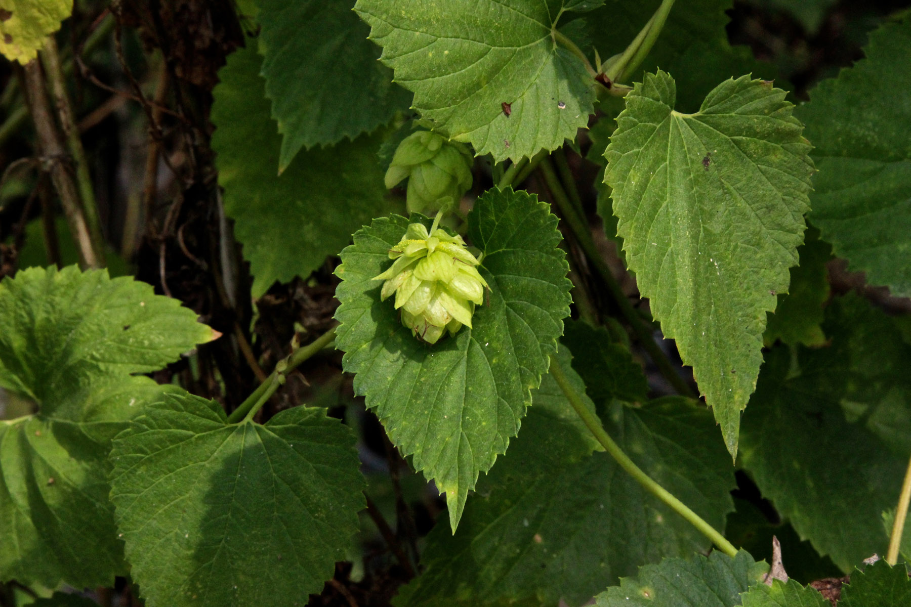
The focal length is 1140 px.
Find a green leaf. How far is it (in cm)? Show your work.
Position in the image: (711, 224)
Edges: (706, 98), (731, 453)
Size in the image = sqrt((731 - 706)^2 + (453 - 98)^2) = 356 px
Real size ≈ 8.9 cm
Distance from the camera = focal length * real size / size in the image = 1140 * 8.9 / 356 = 28.5 cm
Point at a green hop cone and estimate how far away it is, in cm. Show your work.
Position in the image: (432, 281)
Edges: (419, 223), (442, 336)
Size in the image = sqrt((442 - 419)^2 + (336 - 223)^2) = 115 px
Real size ≈ 2.7 cm
Distance from the camera = focal length * real size / size in the image = 1140 * 2.7 / 115 = 26.8 cm
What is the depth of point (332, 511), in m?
0.313
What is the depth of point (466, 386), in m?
0.274
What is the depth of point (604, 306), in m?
0.387
